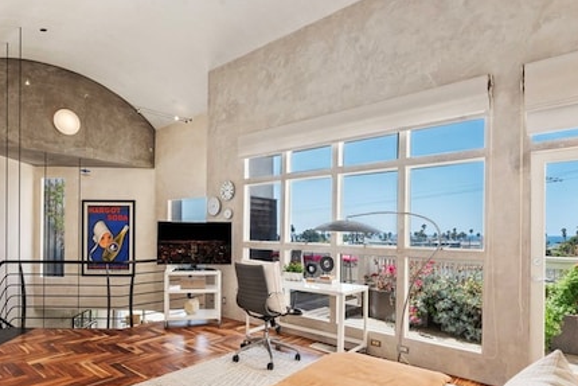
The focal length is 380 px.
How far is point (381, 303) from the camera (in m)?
4.148
